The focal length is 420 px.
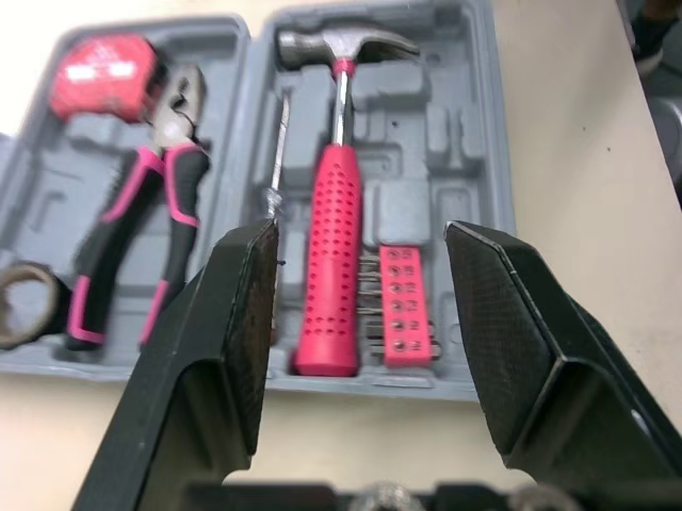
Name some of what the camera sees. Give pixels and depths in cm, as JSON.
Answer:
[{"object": "pink bit strip", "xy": [402, 302], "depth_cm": 15.8}, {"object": "pink-handled hammer", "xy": [333, 229], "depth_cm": 17.3}]

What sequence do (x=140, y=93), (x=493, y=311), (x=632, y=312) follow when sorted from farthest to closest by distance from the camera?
(x=140, y=93)
(x=632, y=312)
(x=493, y=311)

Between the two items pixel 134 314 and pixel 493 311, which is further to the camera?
pixel 134 314

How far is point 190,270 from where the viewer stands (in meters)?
0.180

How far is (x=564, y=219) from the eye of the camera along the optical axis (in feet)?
0.601

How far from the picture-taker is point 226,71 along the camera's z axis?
218mm

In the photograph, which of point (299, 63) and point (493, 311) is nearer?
point (493, 311)

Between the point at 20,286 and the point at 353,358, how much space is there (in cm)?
16.8

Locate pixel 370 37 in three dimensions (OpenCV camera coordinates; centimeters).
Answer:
(1.5, -11.1, 21.0)

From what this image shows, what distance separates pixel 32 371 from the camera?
0.181m

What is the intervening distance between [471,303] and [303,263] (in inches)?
4.07

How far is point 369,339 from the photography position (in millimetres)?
164

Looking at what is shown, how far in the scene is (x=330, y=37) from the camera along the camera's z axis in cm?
21.2

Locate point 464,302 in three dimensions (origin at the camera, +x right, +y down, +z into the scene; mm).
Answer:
(28, 11, 96)

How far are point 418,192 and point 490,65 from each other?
2.97 inches

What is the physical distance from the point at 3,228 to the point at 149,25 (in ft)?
0.434

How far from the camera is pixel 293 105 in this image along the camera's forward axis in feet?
0.680

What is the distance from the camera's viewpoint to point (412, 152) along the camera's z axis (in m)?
0.198
